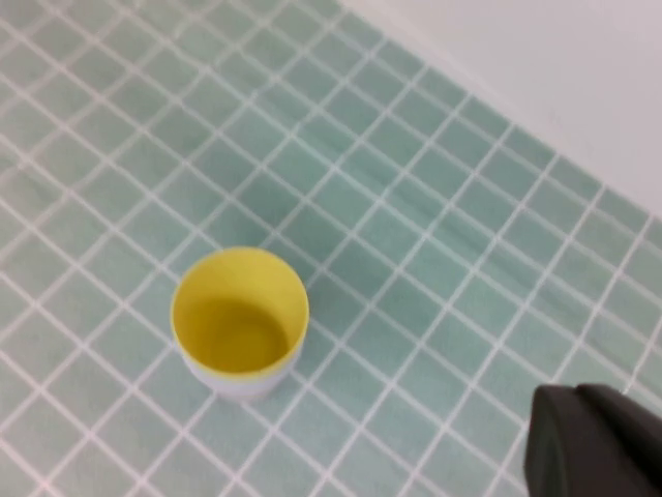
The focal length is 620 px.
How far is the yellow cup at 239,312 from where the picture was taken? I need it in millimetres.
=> 454
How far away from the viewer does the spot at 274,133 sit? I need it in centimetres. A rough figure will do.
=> 54
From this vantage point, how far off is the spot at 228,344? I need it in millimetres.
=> 458
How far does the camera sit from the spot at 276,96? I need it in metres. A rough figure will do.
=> 0.55
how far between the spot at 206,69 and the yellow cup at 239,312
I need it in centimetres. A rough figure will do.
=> 24
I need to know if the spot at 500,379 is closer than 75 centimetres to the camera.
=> yes
